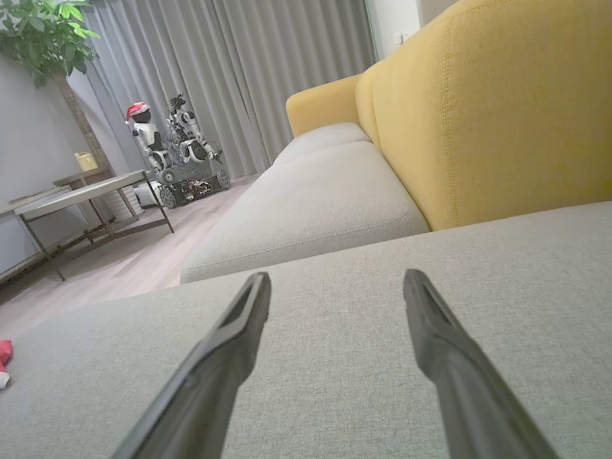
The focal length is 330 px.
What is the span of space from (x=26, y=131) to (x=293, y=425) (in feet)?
12.070

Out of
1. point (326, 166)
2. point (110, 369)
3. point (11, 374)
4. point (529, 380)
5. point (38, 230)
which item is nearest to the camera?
point (529, 380)

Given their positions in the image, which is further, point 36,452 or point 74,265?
point 74,265

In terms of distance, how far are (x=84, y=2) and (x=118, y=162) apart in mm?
1474

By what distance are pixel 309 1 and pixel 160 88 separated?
1786mm

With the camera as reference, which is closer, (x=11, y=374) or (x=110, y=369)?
(x=110, y=369)

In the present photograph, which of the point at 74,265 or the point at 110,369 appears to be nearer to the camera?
the point at 110,369

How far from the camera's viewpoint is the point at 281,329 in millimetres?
335

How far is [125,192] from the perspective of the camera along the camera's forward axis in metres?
3.317

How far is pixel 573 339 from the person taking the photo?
22.3cm

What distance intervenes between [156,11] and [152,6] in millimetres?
57

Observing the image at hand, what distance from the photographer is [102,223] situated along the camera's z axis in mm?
2870

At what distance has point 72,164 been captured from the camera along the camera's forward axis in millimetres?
3309

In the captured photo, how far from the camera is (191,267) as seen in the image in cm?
74.3

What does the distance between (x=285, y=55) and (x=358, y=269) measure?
366.1 centimetres

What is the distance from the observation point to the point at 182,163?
353.2 cm

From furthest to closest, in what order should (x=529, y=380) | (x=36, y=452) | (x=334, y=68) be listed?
1. (x=334, y=68)
2. (x=36, y=452)
3. (x=529, y=380)

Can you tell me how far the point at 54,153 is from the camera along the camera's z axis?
3.135 meters

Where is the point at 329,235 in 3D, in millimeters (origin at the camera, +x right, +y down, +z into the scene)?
(49, 12, 678)

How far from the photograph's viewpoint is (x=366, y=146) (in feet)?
4.783

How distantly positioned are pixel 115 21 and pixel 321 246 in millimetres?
4125

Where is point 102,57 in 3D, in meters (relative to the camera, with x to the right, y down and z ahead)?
(-2.136, -1.809, 3.729)

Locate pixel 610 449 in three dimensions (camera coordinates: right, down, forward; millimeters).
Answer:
(167, 121, 155)
